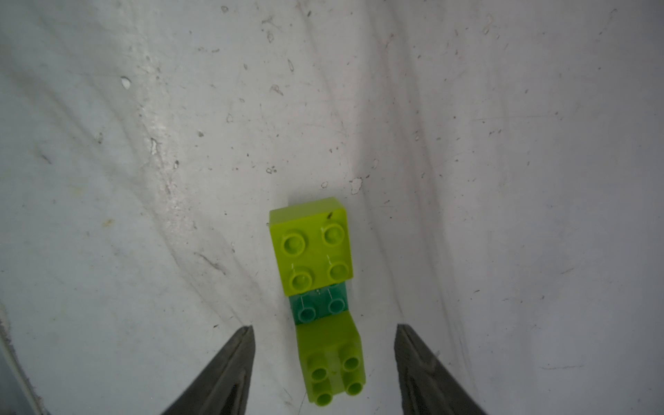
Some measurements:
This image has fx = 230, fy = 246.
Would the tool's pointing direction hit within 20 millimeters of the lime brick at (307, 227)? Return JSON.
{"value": false}
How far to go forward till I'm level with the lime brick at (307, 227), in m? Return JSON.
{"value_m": 0.02}
